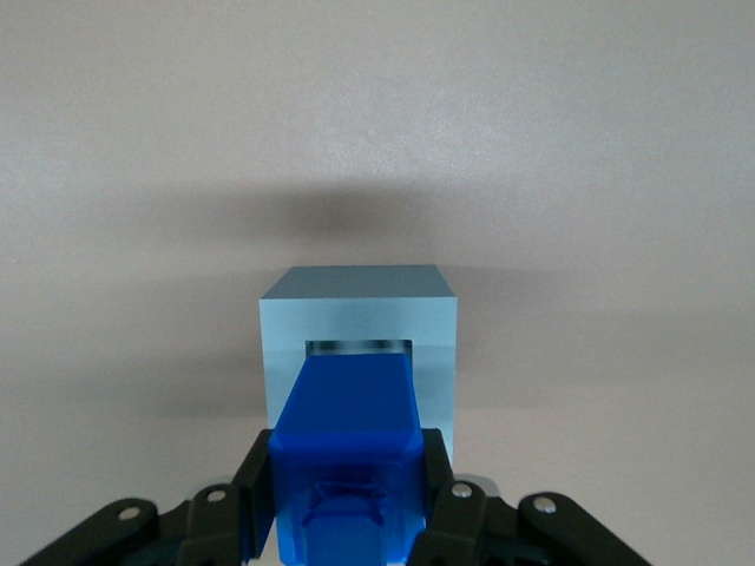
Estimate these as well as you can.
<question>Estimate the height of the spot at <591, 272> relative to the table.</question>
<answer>It's 0.0 cm up.</answer>
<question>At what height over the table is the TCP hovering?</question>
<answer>I'd estimate 13.8 cm.</answer>
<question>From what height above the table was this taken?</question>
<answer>The camera is at 27.9 cm.</answer>
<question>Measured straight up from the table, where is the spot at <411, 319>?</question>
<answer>Its height is 7.9 cm.</answer>
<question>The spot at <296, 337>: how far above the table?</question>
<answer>It's 7.8 cm up.</answer>
